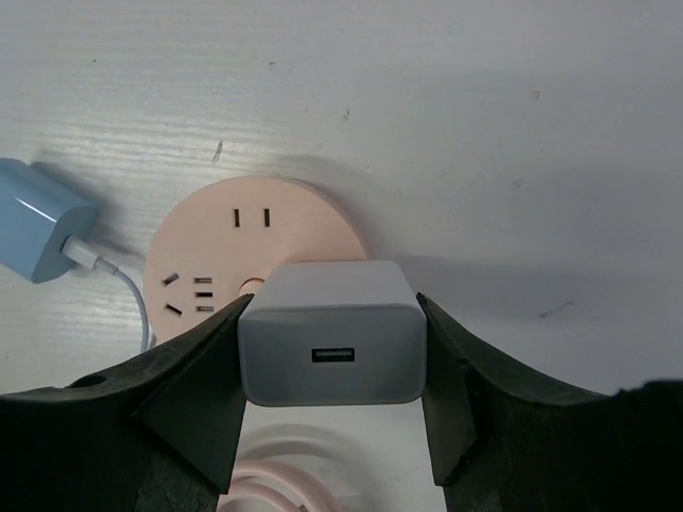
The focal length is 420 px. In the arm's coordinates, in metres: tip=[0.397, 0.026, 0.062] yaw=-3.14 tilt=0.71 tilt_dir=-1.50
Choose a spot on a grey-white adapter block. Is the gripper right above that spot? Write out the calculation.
Grey-white adapter block: at (333, 333)
Where the gripper would land: (335, 305)
Gap right in the picture ≈ 0.003 m
Gap up in the picture ≈ 0.002 m
Picture right, in the arm's axes = (cos(yaw), sin(yaw)) = (cos(-3.14), sin(-3.14)) = (-1.000, -0.002)
Picture up, in the arm's axes = (-sin(yaw), cos(yaw)) = (0.002, -1.000)
Move = gap right × picture right + gap up × picture up = 0.003 × (-1.000, -0.002) + 0.002 × (0.002, -1.000) = (-0.003, -0.002) m
Target = tip + move = (0.397, 0.026) + (-0.003, -0.002) = (0.394, 0.024) m
Distance to move = √((-0.003)² + (-0.002)²) = 0.004 m
Lined up (within 0.02 m)? 0.004 < 0.02, so yes
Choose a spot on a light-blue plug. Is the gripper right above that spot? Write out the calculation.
Light-blue plug: at (41, 212)
Where the gripper would land: (335, 305)
Gap right in the picture ≈ -0.129 m
Gap up in the picture ≈ 0.030 m
Picture right, in the arm's axes = (cos(yaw), sin(yaw)) = (cos(-3.14), sin(-3.14)) = (-1.000, -0.002)
Picture up, in the arm's axes = (-sin(yaw), cos(yaw)) = (0.002, -1.000)
Move = gap right × picture right + gap up × picture up = -0.129 × (-1.000, -0.002) + 0.030 × (0.002, -1.000) = (0.129, -0.030) m
Target = tip + move = (0.397, 0.026) + (0.129, -0.030) = (0.526, -0.004) m
Distance to move = √(0.129² + (-0.030)²) = 0.132 m
Lined up (within 0.02 m)? 0.132 ≥ 0.02, so no
